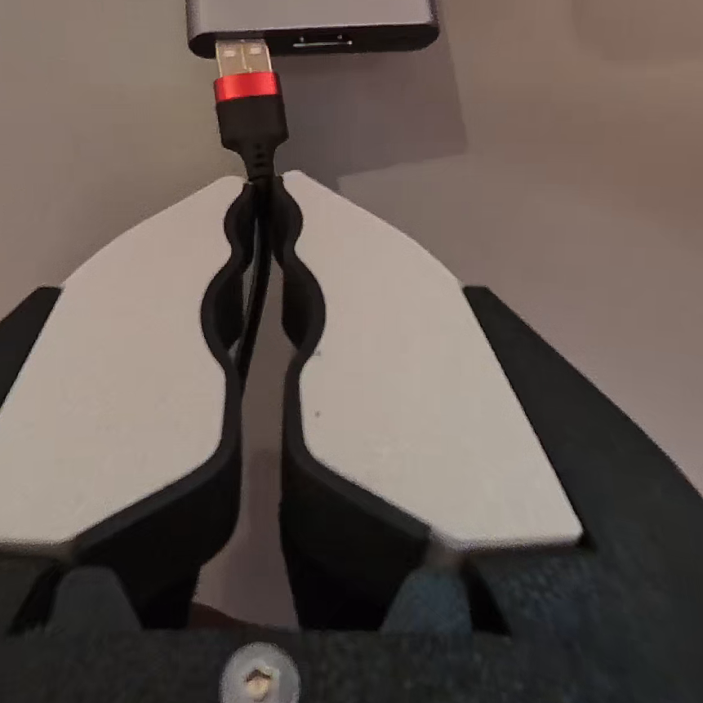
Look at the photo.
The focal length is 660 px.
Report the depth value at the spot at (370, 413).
Looks like 79 mm.
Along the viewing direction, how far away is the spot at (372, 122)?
That's 185 mm.
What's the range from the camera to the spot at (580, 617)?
It's roughly 65 mm from the lens.
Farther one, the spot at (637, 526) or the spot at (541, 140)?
It's the spot at (541, 140).
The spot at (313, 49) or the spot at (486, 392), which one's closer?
Looks like the spot at (486, 392).
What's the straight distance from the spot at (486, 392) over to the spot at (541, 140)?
Close to 126 mm.
